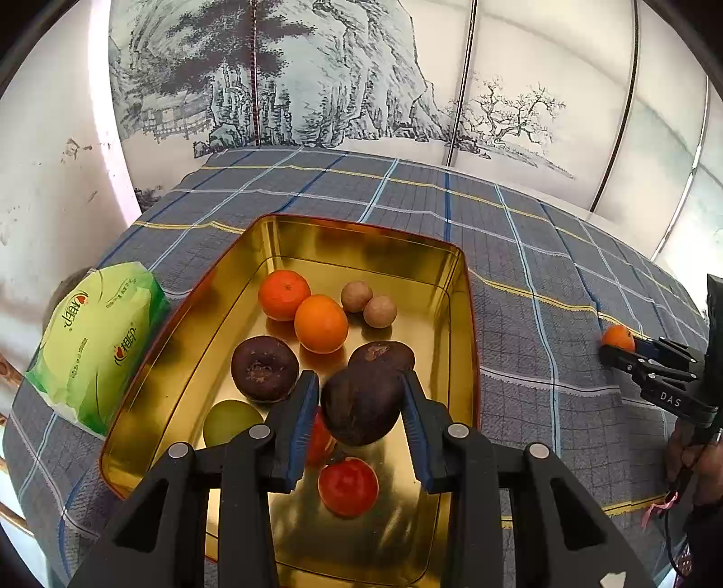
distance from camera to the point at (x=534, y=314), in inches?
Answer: 9.3in
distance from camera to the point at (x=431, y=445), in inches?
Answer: 2.8in
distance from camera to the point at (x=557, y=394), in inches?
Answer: 7.0in
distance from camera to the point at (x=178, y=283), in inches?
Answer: 9.1in
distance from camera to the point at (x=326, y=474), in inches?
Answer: 4.6in
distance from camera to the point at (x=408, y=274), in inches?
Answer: 9.7in
